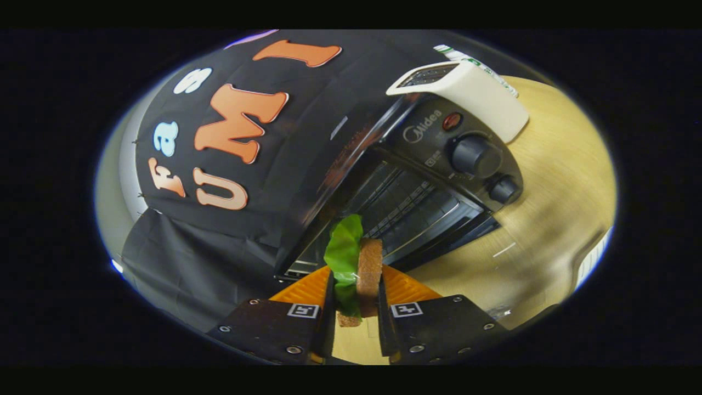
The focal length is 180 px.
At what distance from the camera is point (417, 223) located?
0.243m

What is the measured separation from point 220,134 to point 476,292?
75.9 cm

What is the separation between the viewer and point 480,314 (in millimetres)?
51

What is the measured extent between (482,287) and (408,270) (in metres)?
0.124

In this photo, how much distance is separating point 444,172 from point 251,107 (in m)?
0.542

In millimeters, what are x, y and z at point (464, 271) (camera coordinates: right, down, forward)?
(138, 97, 183)

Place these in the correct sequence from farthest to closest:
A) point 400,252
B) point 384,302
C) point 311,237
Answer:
point 400,252, point 311,237, point 384,302

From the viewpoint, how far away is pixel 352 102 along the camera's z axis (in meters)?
0.428

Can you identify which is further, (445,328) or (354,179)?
(354,179)

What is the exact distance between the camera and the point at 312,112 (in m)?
0.440

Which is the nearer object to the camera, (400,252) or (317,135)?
(400,252)

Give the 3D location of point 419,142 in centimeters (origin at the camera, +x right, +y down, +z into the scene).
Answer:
(4.0, -4.5, 10.2)

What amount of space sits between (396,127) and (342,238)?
92 millimetres

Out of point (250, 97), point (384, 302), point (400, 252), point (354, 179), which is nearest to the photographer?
point (384, 302)

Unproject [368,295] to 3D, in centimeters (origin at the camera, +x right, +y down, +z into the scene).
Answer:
(0.8, 6.7, 10.2)

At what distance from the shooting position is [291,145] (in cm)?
51.9

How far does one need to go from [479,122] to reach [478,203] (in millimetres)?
103

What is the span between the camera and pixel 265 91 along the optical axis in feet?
1.161

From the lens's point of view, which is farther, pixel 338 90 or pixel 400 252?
pixel 338 90

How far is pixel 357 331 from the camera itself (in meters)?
0.295

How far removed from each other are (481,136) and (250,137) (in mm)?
592

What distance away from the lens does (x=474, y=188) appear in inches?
5.44

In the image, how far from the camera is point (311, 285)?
0.334 feet
